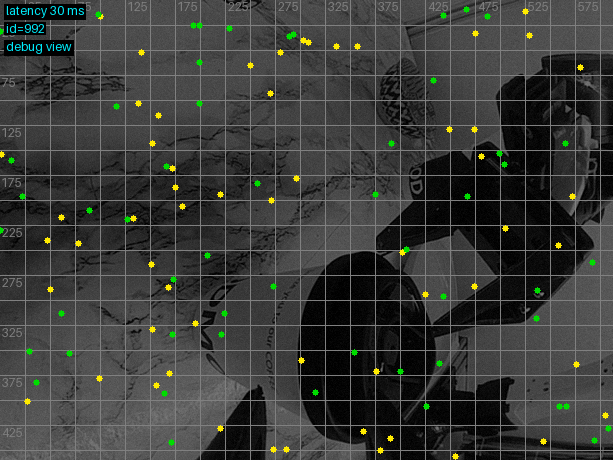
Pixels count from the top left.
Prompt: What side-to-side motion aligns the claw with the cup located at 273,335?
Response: 0.017 m left or so.

